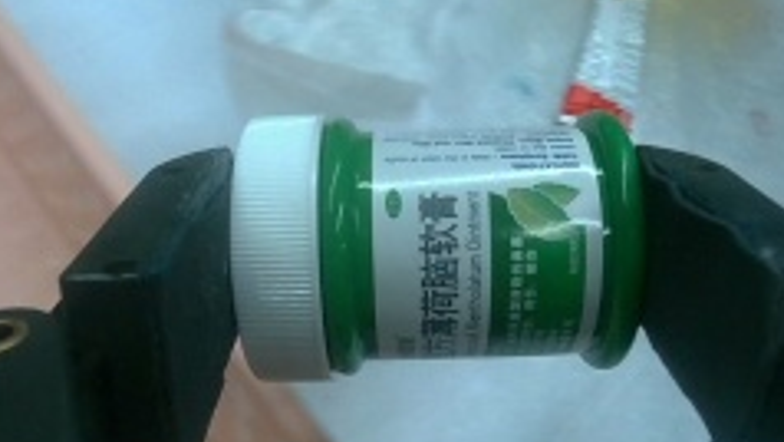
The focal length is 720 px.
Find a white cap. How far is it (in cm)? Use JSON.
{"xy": [275, 278], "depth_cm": 8.6}
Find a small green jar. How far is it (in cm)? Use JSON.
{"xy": [433, 242], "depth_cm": 8.7}
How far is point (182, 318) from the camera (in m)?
0.07
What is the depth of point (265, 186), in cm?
8.7
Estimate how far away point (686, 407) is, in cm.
23.2
